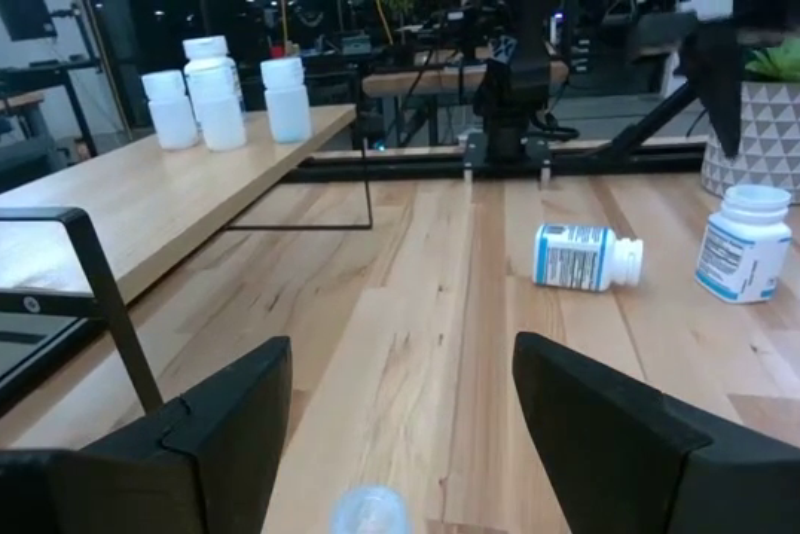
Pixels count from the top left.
Input: How much should the end effector move right or left, up or down, and forward or back to get to the pale-blue bottle seen at (x=368, y=512)? A rough figure will do.
Output: 1 cm left, 10 cm down and 5 cm forward.
